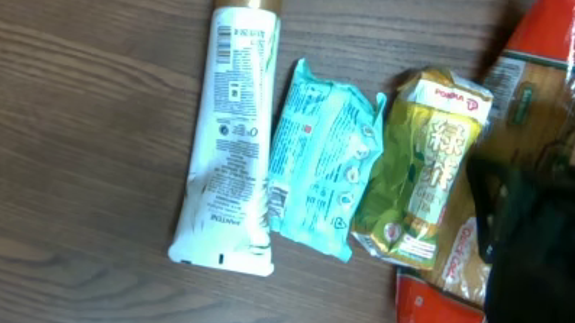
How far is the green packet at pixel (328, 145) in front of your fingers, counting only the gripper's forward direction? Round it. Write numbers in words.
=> Twenty-two centimetres
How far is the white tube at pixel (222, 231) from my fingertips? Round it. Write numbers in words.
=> Twenty-four centimetres
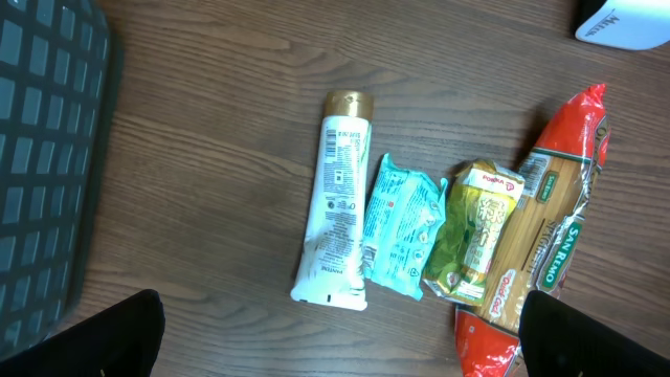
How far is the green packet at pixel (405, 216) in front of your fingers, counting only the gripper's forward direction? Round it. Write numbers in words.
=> Twenty-two centimetres
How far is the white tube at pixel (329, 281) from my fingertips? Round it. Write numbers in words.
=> Twenty-four centimetres
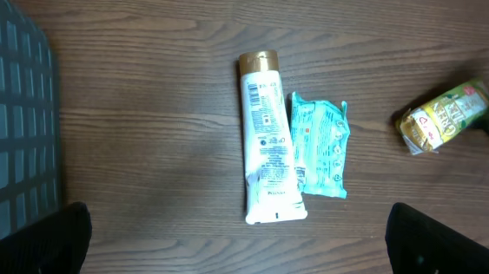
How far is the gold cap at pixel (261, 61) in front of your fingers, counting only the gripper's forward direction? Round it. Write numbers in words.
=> Twenty-six centimetres
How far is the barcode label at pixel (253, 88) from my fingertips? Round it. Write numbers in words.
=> Twenty-five centimetres
